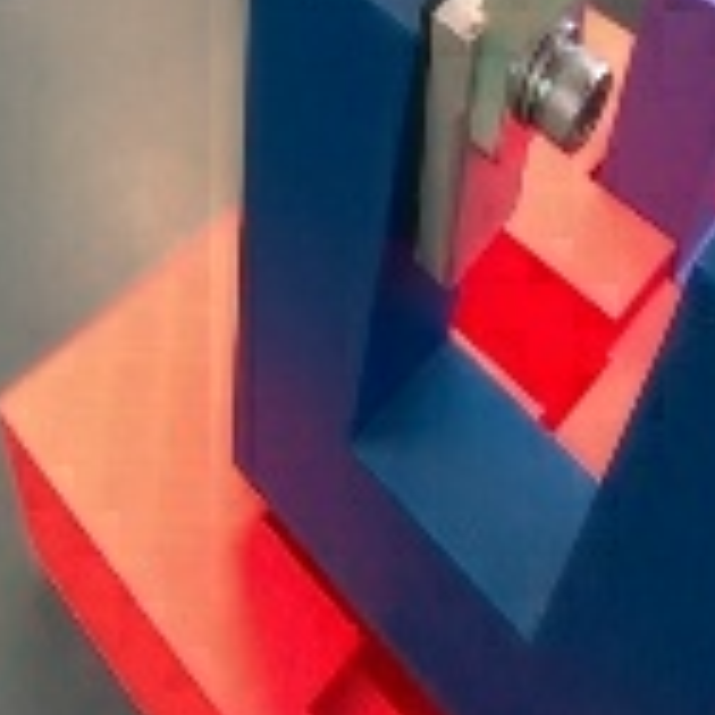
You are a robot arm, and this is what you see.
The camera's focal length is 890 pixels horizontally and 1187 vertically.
* **farther target (point <422, 547>, point <122, 235>):** Point <122, 235>.
* **point <348, 116> z-depth:** 12.7 cm.
* **point <297, 122> z distance from camera:** 13.5 cm.
* **depth at point <394, 371>:** 16.3 cm.
* **range point <263, 445> to point <348, 116>:** 7.0 cm.
